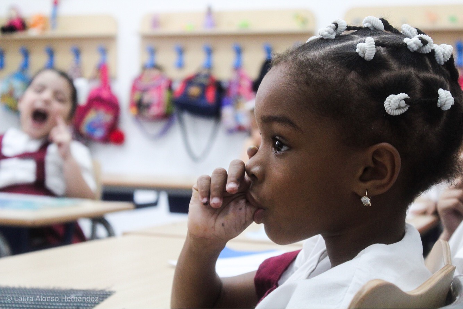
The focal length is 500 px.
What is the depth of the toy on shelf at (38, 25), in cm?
458.2
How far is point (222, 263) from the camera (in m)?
1.05
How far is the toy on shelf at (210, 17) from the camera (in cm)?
421.5
